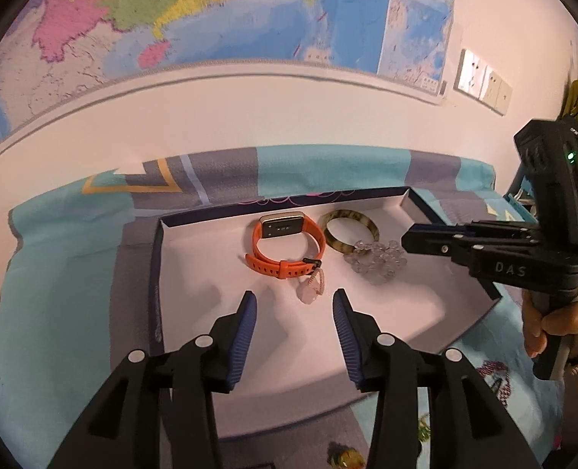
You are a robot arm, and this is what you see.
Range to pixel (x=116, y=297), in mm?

160 mm

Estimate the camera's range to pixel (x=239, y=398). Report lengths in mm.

124 mm

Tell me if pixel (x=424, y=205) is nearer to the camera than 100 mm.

No

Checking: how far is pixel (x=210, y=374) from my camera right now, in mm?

63 mm

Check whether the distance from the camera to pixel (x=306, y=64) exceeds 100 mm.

Yes

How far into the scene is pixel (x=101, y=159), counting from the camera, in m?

0.217 m

